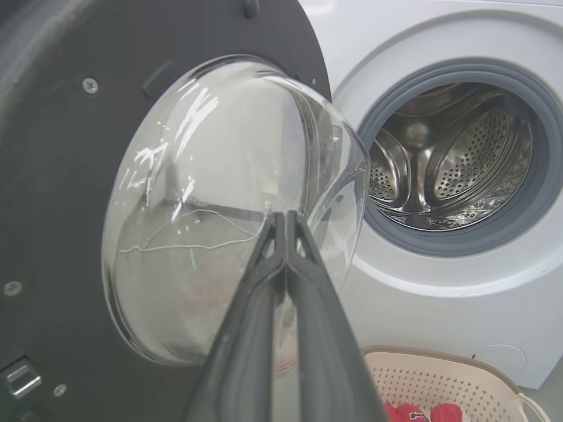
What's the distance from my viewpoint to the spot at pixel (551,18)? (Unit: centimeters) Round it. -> 34 cm.
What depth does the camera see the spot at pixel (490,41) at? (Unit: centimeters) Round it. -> 39 cm.
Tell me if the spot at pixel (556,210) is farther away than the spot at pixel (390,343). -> No.
